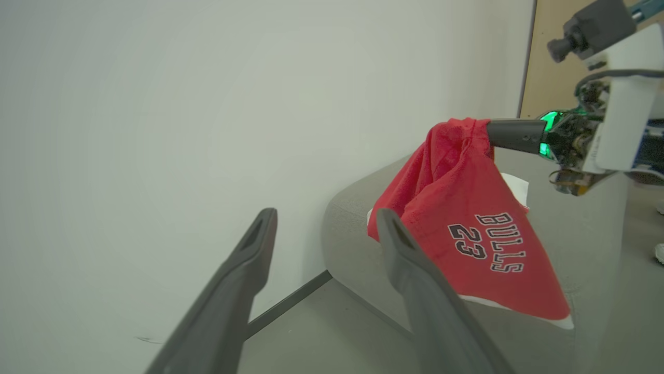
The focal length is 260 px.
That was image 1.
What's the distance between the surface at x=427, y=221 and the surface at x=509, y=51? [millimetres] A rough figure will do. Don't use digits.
one thousand four hundred sixty-five millimetres
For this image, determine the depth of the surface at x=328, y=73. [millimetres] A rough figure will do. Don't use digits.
six hundred sixteen millimetres
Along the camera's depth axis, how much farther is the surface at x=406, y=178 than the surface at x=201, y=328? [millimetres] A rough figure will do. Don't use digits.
one hundred ninety-eight millimetres
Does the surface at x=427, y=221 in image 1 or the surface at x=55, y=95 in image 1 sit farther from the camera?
the surface at x=55, y=95 in image 1
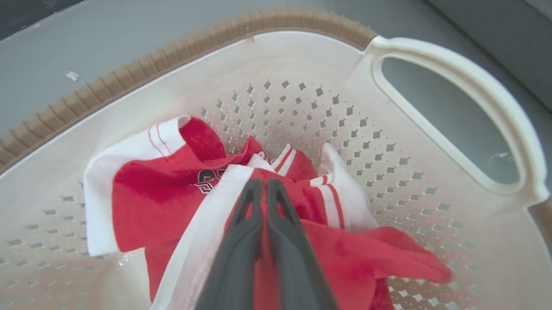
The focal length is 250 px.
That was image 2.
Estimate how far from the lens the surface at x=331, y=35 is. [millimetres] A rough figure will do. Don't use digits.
one hundred thirty-three millimetres
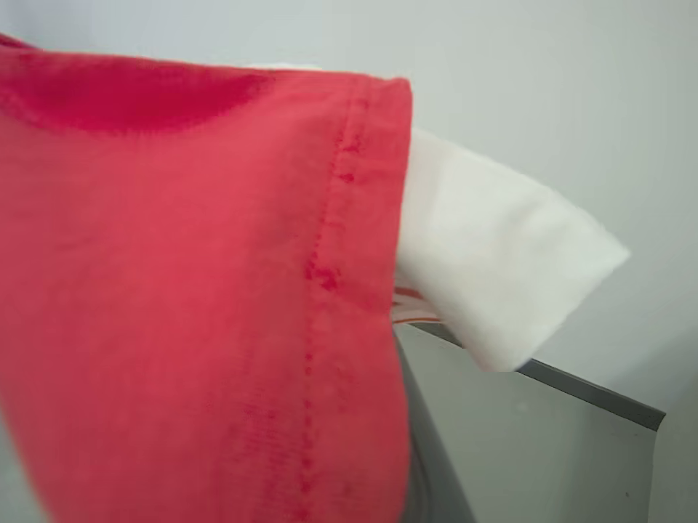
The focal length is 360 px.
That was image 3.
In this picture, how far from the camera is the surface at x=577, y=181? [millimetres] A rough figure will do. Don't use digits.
four hundred forty-three millimetres
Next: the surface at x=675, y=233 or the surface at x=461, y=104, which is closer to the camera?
the surface at x=675, y=233
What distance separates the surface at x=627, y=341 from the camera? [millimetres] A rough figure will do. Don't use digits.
five hundred millimetres
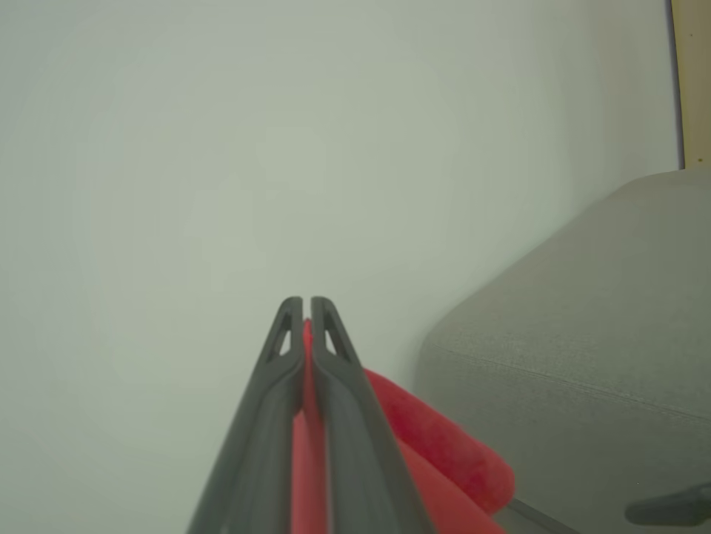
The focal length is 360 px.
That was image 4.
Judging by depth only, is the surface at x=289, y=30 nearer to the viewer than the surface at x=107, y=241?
no
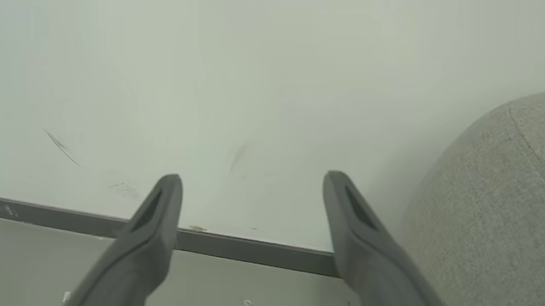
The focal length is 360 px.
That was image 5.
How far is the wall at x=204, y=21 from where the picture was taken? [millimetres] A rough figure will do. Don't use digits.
three hundred thirty-seven millimetres
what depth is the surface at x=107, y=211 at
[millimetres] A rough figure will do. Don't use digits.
five hundred thirty millimetres
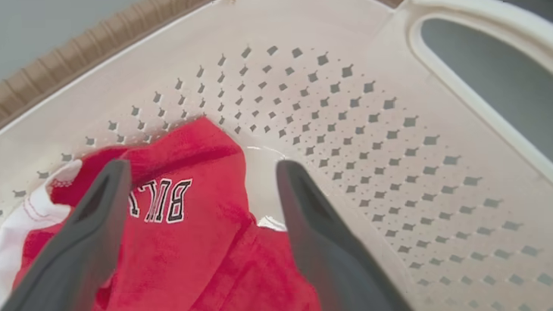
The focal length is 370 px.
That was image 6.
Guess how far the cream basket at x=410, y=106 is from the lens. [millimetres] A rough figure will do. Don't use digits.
one hundred fifty-six millimetres
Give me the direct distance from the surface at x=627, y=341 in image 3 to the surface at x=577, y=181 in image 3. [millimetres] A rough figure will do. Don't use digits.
two hundred thirty-four millimetres
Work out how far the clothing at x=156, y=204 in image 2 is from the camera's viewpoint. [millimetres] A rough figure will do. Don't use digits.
one hundred forty-five millimetres
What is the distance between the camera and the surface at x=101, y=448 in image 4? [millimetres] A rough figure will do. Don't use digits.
four hundred eight millimetres
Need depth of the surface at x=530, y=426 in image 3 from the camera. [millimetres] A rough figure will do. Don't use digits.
six hundred twenty-five millimetres
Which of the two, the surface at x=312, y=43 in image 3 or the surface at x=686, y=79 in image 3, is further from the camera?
the surface at x=312, y=43 in image 3
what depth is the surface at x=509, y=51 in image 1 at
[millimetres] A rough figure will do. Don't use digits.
one thousand two hundred forty-five millimetres
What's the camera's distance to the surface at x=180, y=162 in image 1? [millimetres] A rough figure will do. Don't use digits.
four hundred seventy-one millimetres
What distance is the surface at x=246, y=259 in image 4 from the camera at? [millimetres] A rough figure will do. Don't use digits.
four hundred ninety-nine millimetres
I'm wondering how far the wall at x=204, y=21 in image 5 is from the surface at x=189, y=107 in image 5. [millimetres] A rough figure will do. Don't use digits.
ninety-seven millimetres
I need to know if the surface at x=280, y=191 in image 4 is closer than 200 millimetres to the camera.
no
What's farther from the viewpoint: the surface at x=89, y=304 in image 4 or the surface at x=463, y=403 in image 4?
the surface at x=463, y=403 in image 4
